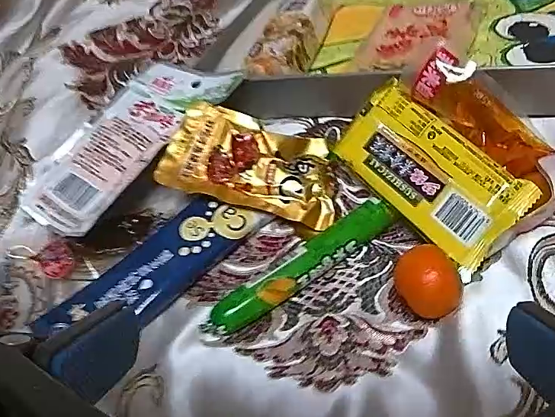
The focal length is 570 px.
After turning the image a quarter turn counterclockwise, would the white packet @ (88, 171) sit above or below the yellow packet @ (411, 157)?
Below.
Moving the yellow packet @ (411, 157) the greatest distance sideways to touch a side border, which border, left or right, would it touch?
Left.
If the centre marker had to be moved to sit on the white packet @ (88, 171), should the marker go left or right?
Left.
